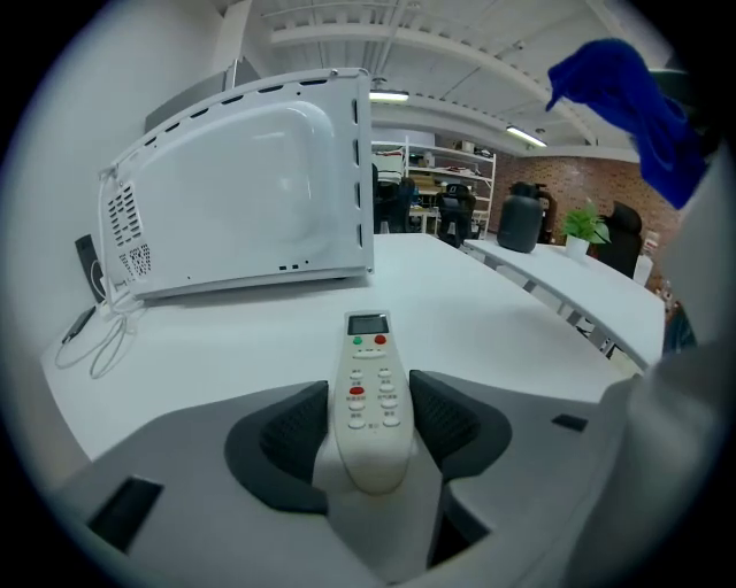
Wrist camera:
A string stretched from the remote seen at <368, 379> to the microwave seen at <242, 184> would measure 21.4 cm.
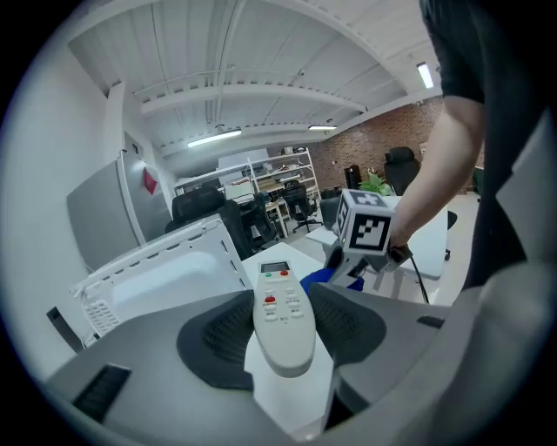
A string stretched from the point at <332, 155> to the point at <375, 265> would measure 578.6 cm.
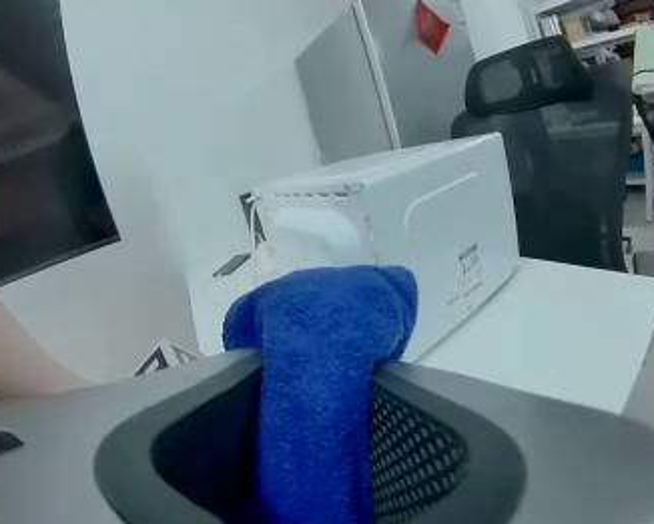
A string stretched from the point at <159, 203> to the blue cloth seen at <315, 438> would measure 115.7 cm.
